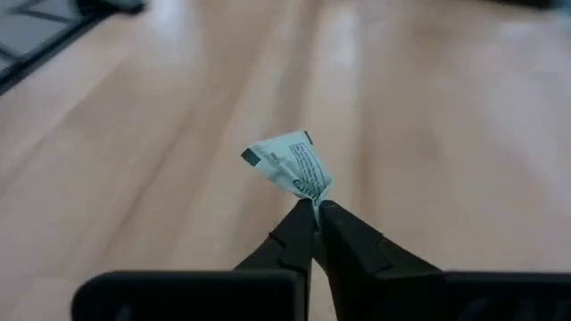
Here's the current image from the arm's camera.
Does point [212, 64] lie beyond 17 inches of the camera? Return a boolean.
false
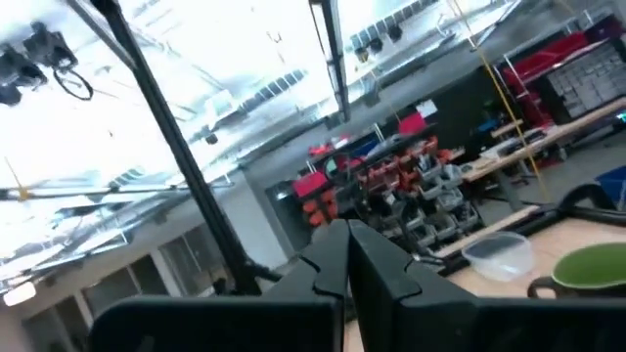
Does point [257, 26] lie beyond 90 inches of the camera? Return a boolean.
true
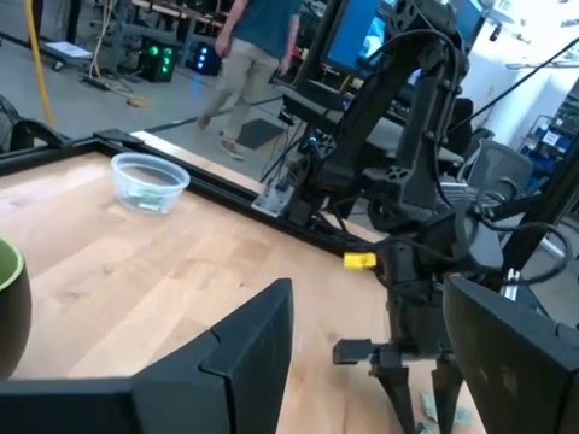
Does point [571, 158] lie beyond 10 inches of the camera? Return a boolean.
true
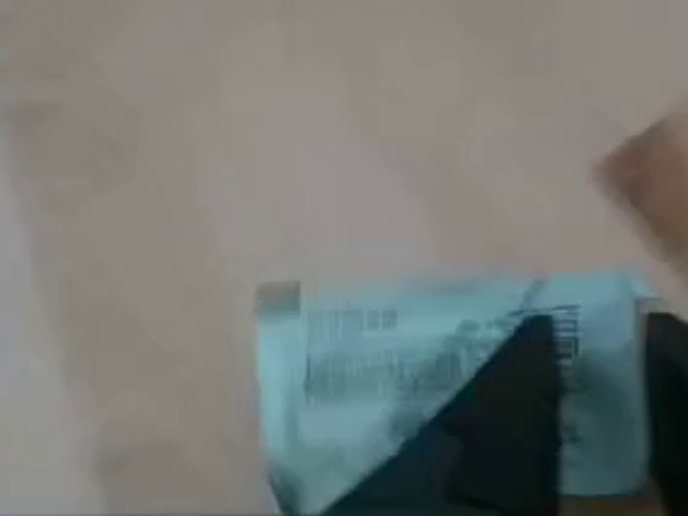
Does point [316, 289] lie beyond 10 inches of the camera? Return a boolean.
false
